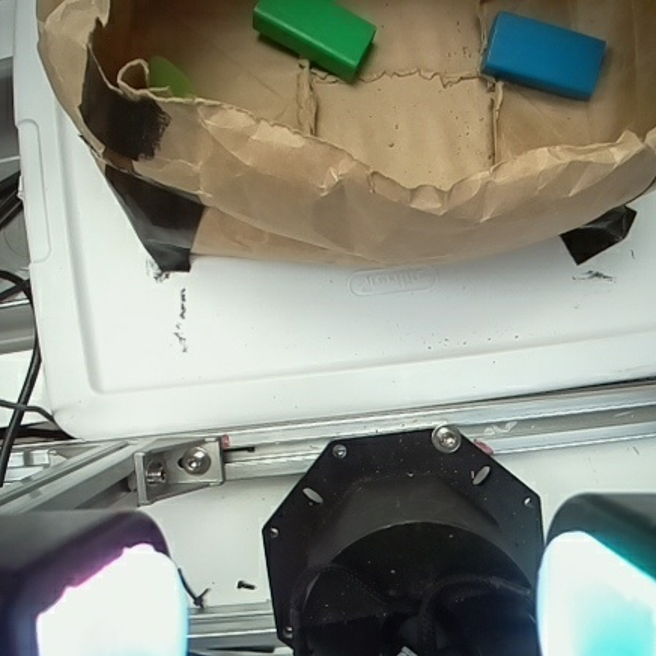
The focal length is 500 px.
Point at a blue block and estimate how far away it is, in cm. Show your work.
Position in the image: (543, 53)
Opposite edges: (487, 40), (601, 73)
Apparent size = √((601 − 487)² + (73 − 40)²) = 119 px
Real size ≈ 6.8 cm
Distance = focal length × real size ÷ apparent size = 500 × 6.8 ÷ 119 = 28.6 cm
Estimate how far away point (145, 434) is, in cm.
28.1
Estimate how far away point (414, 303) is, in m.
0.287
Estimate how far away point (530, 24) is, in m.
0.269
